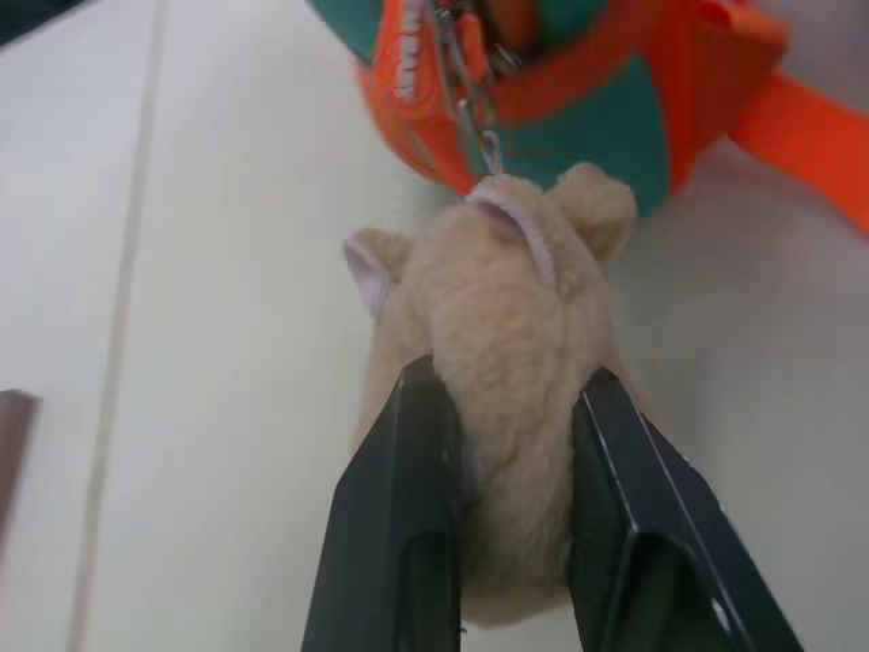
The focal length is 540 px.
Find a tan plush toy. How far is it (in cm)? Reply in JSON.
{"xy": [503, 394], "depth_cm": 7.1}
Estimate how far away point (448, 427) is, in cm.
6.6
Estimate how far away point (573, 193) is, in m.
0.105
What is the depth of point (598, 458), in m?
0.063
